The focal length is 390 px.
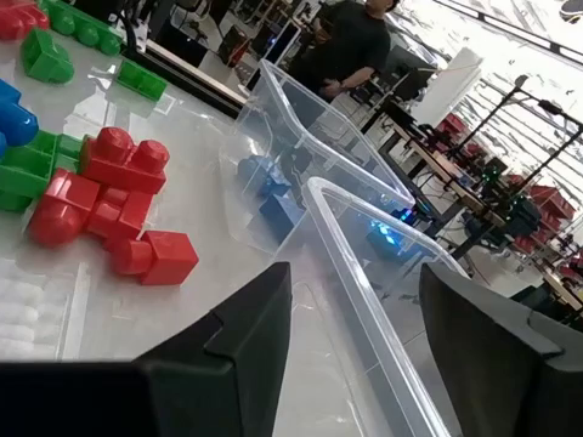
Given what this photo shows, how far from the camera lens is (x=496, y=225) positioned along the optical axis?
3307mm

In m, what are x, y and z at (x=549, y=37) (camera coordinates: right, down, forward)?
(2.637, -1.854, 3.832)

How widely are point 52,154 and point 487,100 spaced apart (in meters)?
5.092

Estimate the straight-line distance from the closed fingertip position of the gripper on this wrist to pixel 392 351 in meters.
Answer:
0.075

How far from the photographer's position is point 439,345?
0.089 meters

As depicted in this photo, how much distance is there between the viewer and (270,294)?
8.4cm

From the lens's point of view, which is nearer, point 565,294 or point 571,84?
point 565,294

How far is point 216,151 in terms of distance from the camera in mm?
603

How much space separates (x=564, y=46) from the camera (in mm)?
3716

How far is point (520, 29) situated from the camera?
13.353ft

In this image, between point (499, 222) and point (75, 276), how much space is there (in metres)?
3.593

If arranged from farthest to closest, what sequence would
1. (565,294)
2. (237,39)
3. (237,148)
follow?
1. (237,39)
2. (565,294)
3. (237,148)

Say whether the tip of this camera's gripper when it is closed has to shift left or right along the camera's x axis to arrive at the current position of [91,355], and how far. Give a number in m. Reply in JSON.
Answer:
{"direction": "left", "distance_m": 0.140}

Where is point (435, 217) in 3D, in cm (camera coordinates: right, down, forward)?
(114.7, -0.4, 306.4)

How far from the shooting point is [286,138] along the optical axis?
0.393 m

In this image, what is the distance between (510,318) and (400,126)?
375.7 centimetres

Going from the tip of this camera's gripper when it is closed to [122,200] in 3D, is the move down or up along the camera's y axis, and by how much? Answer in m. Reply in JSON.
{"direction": "up", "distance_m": 0.033}

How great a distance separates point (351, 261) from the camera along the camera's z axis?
20.8 cm

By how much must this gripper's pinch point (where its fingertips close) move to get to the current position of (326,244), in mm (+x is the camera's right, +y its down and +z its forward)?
(3, -4, 115)

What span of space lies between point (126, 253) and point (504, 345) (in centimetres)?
28.4

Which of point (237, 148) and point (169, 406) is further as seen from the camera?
point (237, 148)

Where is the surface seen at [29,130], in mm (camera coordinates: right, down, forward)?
(-180, -61, 278)

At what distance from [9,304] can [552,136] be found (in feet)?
15.723

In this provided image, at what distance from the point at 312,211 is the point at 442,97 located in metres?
4.255

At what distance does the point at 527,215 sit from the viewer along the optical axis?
3.394 m

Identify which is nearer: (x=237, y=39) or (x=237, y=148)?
(x=237, y=148)

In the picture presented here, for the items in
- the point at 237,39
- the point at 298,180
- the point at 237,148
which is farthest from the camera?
the point at 237,39
